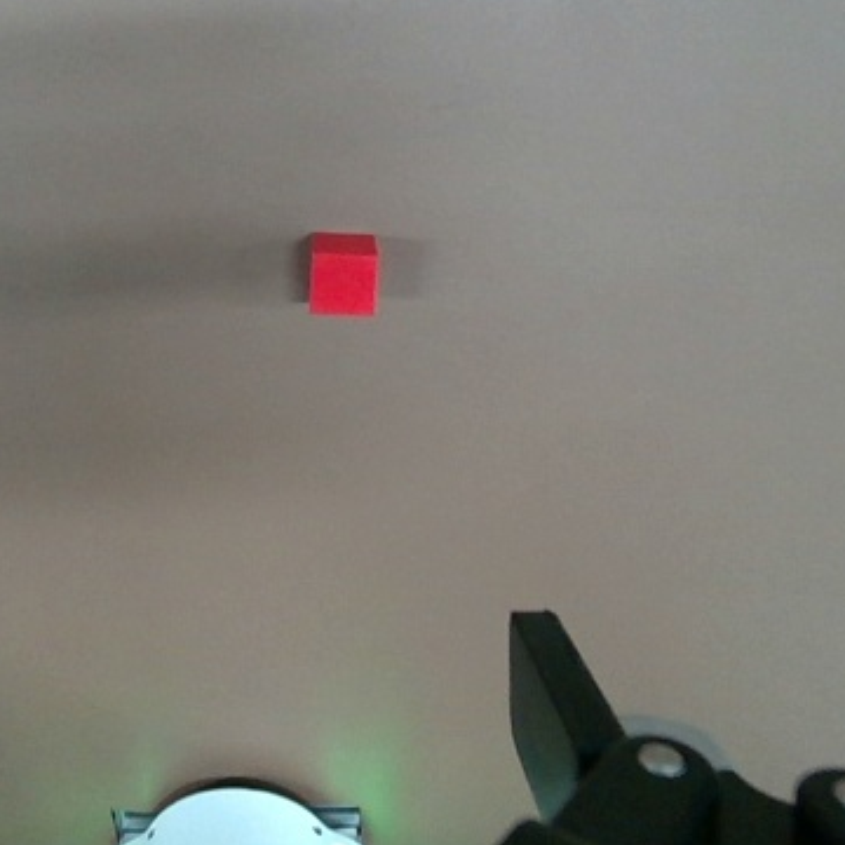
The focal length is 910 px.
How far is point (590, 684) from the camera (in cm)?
12.2
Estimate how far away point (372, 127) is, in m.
0.482
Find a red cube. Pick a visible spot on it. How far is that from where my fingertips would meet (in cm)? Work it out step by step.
Where the fingertips would meet: at (243, 627), depth ≈ 16.4 cm
Red cube: at (343, 271), depth ≈ 47.7 cm
Ahead = object depth − fingertip depth = 47.7 − 16.4 = 31.3 cm
Right of the fingertips ≈ 3.2 cm
Down from the fingertips ≈ -7.3 cm
Straight-line distance = √(ahead² + right² + down²) = √(31.3² + 3.2² + (-7.3)²) = 32.3 cm
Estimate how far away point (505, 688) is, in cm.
63.1
